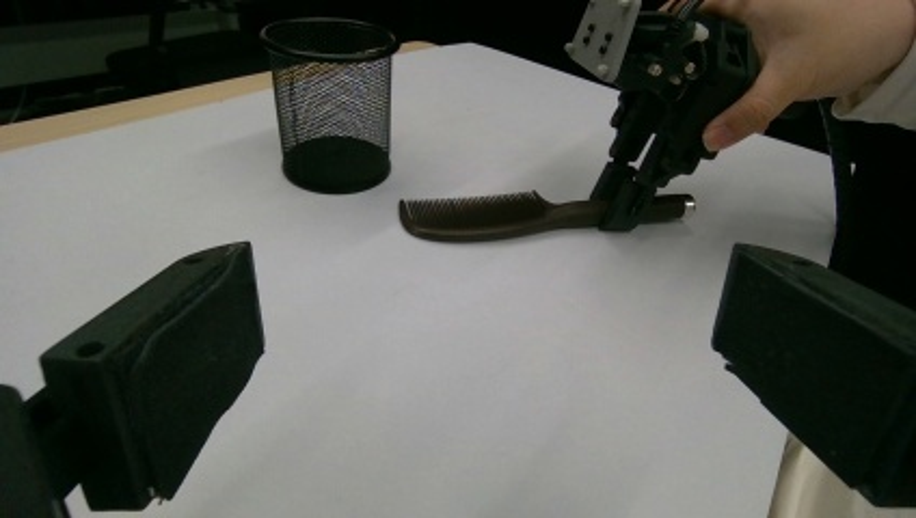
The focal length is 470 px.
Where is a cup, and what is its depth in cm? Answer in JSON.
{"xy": [335, 67], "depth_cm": 28.4}
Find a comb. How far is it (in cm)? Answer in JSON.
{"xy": [500, 216], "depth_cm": 32.8}
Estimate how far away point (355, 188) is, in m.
0.345
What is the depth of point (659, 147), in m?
0.290
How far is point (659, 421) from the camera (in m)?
0.224
